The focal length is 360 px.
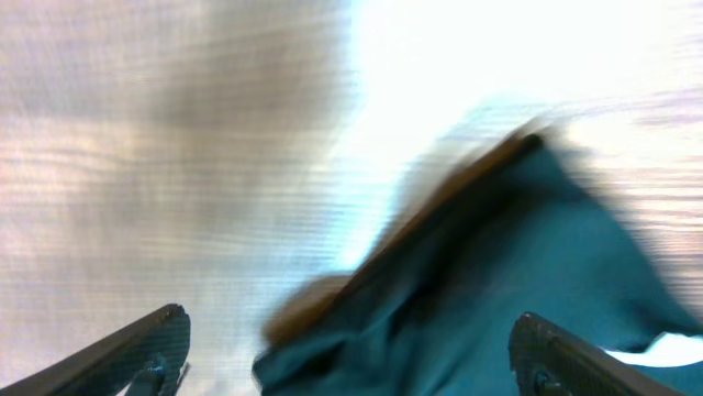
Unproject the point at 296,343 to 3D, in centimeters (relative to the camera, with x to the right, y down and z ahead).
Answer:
(-3.3, 8.5, 20.8)

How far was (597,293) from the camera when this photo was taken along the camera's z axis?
0.20m

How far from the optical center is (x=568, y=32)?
152mm

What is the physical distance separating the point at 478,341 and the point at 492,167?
0.10 m

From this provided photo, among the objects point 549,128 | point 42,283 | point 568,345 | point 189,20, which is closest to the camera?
point 568,345

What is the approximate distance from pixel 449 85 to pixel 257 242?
12.1cm

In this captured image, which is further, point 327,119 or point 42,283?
point 42,283

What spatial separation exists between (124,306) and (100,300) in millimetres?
13

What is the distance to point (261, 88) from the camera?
0.16 meters

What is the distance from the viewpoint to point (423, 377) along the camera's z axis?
213 millimetres

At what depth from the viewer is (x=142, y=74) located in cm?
15.2

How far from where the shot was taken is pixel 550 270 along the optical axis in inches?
7.57

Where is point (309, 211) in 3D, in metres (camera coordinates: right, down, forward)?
(-0.022, 0.006, 0.180)

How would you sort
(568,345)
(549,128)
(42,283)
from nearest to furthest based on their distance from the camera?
1. (568,345)
2. (549,128)
3. (42,283)

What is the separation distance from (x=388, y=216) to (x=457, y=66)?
77mm

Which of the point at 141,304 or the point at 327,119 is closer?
the point at 327,119

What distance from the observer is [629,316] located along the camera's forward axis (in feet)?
0.68

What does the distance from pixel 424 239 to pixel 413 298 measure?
36 mm

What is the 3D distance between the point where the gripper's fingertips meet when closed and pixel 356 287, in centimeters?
10.3

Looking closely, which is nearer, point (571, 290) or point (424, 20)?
point (424, 20)

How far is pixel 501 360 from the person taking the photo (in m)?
0.21

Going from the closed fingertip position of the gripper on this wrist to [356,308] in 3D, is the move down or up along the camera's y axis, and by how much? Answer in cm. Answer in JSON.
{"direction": "down", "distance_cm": 2.7}

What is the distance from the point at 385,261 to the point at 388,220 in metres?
0.02

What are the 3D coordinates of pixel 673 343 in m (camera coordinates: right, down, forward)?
(0.194, 0.087, 0.213)

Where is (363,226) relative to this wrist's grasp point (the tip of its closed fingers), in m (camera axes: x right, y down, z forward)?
(0.006, -0.020, 0.089)

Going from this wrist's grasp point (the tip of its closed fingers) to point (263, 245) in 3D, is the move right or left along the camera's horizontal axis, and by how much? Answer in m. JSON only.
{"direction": "left", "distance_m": 0.046}

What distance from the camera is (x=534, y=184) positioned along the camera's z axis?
0.578ft
